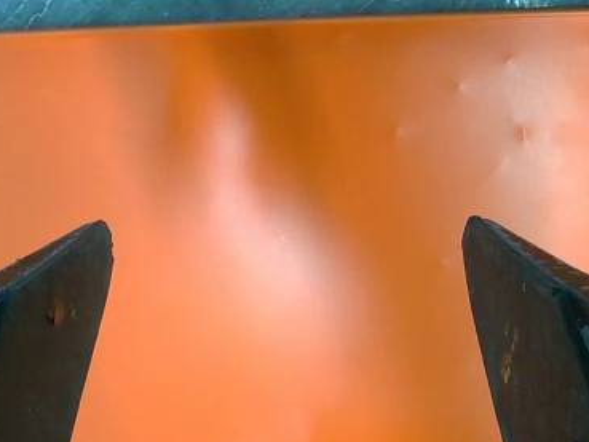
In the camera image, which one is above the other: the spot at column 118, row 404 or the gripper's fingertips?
the gripper's fingertips
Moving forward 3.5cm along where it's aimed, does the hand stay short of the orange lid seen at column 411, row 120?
yep
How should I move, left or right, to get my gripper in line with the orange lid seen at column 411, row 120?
right
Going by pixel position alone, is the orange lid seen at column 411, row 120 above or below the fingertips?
above
